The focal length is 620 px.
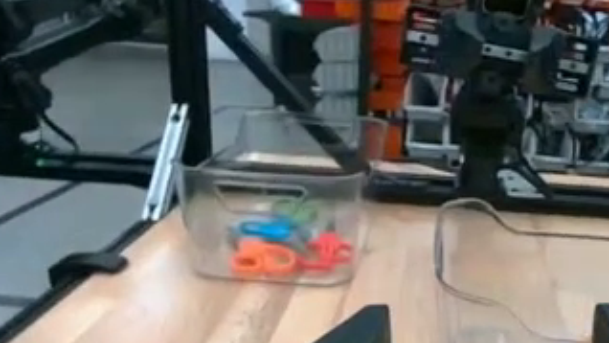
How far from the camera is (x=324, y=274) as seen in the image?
22.33 inches

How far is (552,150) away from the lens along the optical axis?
231.7 cm

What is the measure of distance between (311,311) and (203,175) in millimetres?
147

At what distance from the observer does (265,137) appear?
2.552ft

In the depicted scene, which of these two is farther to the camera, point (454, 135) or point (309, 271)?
point (454, 135)

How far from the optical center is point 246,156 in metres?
0.775

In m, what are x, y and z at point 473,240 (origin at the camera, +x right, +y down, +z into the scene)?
(0.188, 0.076, 0.663)

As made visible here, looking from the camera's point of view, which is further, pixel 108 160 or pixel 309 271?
pixel 108 160

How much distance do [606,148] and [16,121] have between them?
2043mm

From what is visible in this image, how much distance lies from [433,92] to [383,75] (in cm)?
44.0

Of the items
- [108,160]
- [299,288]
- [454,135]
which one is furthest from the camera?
[108,160]

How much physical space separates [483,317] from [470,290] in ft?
0.162

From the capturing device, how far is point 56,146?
0.919 metres

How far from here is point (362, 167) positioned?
30.17 inches

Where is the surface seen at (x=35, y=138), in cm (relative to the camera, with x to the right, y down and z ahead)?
(-33.9, -3.9, 88.6)

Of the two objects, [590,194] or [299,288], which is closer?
[299,288]

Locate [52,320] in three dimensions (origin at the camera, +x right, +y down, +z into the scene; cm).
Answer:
(-19.3, 11.9, 52.2)

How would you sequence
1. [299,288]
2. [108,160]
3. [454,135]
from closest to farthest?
[299,288], [454,135], [108,160]

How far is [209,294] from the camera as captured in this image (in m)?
0.556

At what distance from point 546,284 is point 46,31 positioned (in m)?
0.720

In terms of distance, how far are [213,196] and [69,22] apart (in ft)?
1.691

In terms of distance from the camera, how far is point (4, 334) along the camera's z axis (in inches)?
19.82

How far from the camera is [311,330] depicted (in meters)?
0.493
